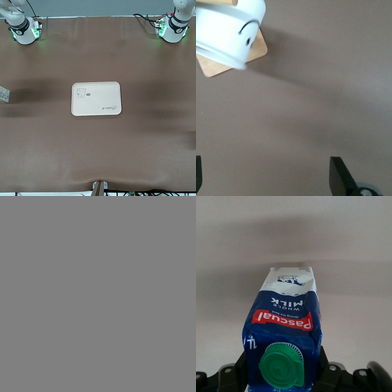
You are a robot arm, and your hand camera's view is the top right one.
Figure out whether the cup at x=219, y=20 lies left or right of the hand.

Left

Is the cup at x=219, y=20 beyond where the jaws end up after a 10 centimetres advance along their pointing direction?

No

